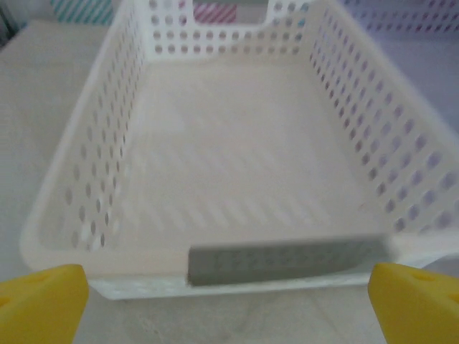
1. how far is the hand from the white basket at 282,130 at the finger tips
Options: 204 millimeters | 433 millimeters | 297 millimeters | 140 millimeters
204 millimeters
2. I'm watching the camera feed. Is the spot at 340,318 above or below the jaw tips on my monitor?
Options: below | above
below
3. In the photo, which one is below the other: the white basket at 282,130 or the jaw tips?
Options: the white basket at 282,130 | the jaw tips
the jaw tips
